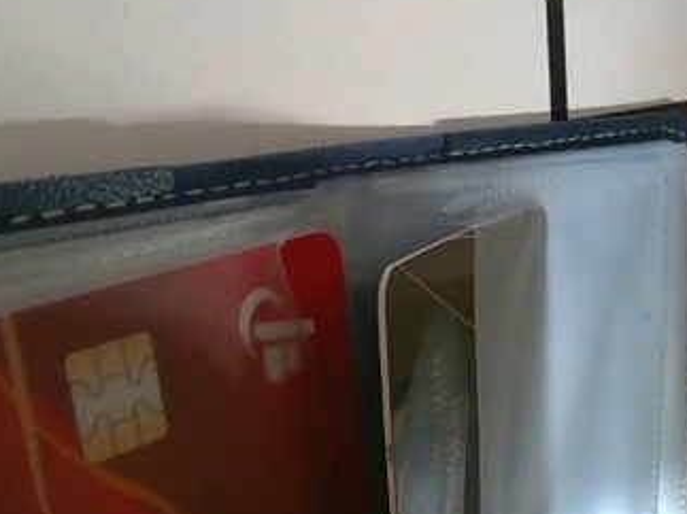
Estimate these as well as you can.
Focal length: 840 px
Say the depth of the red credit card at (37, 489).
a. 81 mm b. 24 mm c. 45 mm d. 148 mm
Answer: a
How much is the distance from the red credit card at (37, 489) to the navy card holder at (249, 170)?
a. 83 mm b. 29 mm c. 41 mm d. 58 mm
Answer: c
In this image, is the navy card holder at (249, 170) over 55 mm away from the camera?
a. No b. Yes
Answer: b
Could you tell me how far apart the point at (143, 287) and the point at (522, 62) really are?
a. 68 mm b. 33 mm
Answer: a
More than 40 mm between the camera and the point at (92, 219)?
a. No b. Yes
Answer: b
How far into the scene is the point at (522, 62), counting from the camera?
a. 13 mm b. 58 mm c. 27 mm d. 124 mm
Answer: d
